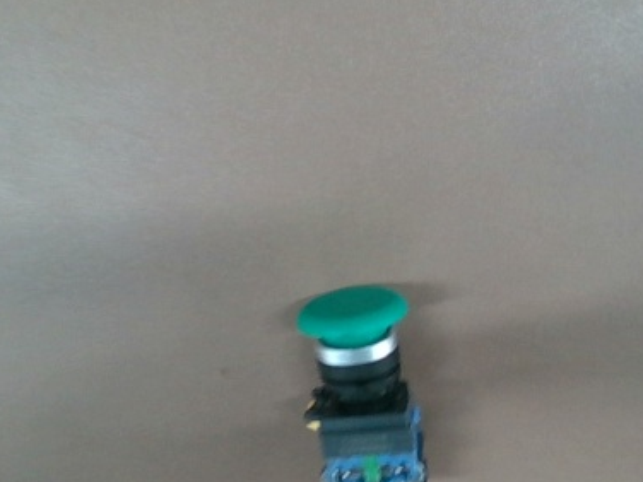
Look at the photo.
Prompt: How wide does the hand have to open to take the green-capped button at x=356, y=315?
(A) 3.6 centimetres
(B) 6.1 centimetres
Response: A

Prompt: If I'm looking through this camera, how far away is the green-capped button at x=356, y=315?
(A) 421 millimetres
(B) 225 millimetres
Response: B

